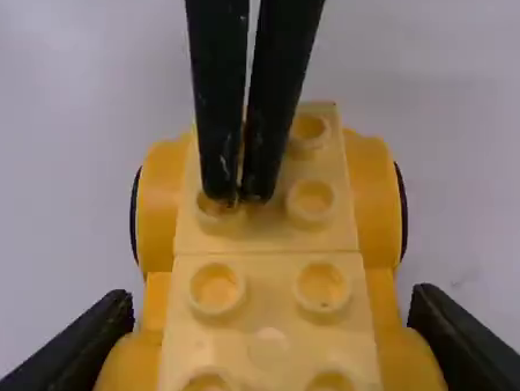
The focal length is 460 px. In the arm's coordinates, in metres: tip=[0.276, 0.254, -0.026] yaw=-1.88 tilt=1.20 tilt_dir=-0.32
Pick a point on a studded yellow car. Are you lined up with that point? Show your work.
Studded yellow car: at (267, 259)
Where the gripper would land if it went straight down: (277, 313)
Gap right in the picture ≈ -0.002 m
Gap up in the picture ≈ -0.004 m
Picture right, in the arm's axes = (cos(yaw), sin(yaw)) = (cos(-1.88), sin(-1.88)) = (-0.304, -0.953)
Picture up, in the arm's axes = (-sin(yaw), cos(yaw)) = (0.953, -0.304)
Move = gap right × picture right + gap up × picture up = -0.002 × (-0.304, -0.953) + (-0.004) × (0.953, -0.304) = (-0.003, 0.003) m
Goal = tip + move = (0.276, 0.254) + (-0.003, 0.003) = (0.273, 0.257) m
Length of the move = √((-0.003)² + 0.003²) = 0.004 m
Lined up (within 0.02 m)? 0.004 < 0.02, so yes
